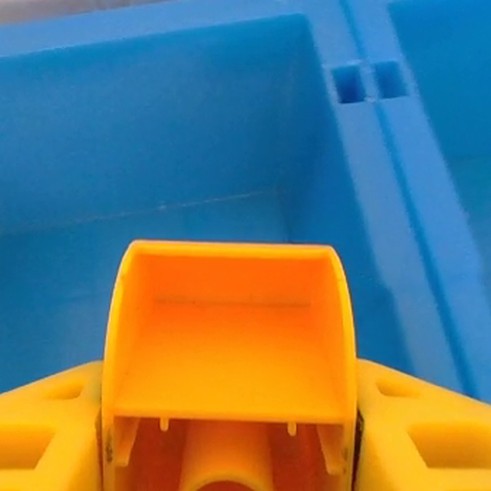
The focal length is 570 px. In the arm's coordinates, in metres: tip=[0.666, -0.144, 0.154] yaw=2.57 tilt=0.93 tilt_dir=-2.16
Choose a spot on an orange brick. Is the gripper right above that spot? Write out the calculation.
Orange brick: at (231, 368)
Going straight down, the gripper lands at: (226, 390)
Offset right in the picture ≈ 0.001 m
Offset up in the picture ≈ 0.001 m
Picture right, in the arm's axes = (cos(yaw), sin(yaw)) = (cos(2.57), sin(2.57)) = (-0.841, 0.541)
Picture up, in the arm's axes = (-sin(yaw), cos(yaw)) = (-0.541, -0.841)
Move = offset right · picture right + offset up · picture up = 0.001 · (-0.841, 0.541) + 0.001 · (-0.541, -0.841) = (-0.001, 0.000) m
Target = tip + move = (0.666, -0.144) + (-0.001, 0.000) = (0.665, -0.144) m
Length of the move = √((-0.001)² + 0.000²) = 0.001 m
Lined up (within 0.02 m)? 0.001 < 0.02, so yes
